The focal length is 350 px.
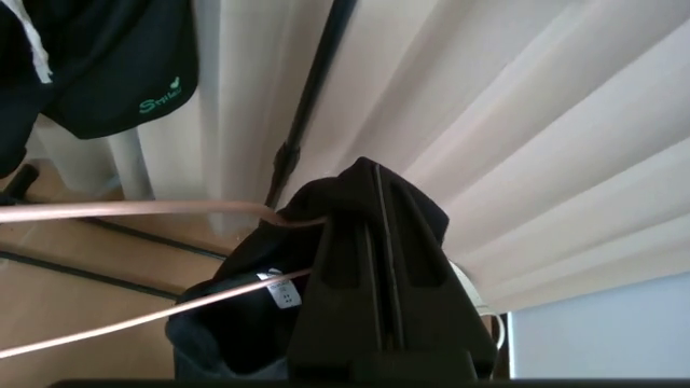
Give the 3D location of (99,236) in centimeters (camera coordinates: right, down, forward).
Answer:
(-79.4, 13.7, 113.4)

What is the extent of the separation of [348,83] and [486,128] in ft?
0.905

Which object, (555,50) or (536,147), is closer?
(555,50)

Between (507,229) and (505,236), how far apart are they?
0.038 m

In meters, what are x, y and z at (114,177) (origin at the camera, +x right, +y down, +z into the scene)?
(-0.764, -0.058, 1.165)

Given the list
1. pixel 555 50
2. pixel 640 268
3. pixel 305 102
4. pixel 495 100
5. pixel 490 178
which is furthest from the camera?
pixel 640 268

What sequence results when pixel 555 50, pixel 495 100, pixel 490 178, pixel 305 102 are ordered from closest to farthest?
1. pixel 305 102
2. pixel 555 50
3. pixel 495 100
4. pixel 490 178

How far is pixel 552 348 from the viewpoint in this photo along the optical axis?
1159mm

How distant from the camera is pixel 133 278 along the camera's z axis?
111.0 centimetres

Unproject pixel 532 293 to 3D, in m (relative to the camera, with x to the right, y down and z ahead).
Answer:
(0.644, 0.338, 1.189)

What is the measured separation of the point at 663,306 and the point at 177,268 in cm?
140.9

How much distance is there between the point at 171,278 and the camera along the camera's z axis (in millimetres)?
1148

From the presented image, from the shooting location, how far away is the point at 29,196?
1115mm

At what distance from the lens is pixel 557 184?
736 mm

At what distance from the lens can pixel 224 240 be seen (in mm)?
1264

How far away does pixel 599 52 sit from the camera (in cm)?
49.7

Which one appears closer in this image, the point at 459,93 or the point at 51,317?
the point at 459,93

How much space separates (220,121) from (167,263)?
0.672 meters

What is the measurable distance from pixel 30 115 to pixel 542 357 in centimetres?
148.3

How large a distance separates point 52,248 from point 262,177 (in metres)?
0.708

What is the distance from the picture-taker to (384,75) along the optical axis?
66.6cm

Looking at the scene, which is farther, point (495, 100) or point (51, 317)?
point (51, 317)

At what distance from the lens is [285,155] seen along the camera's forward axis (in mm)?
494
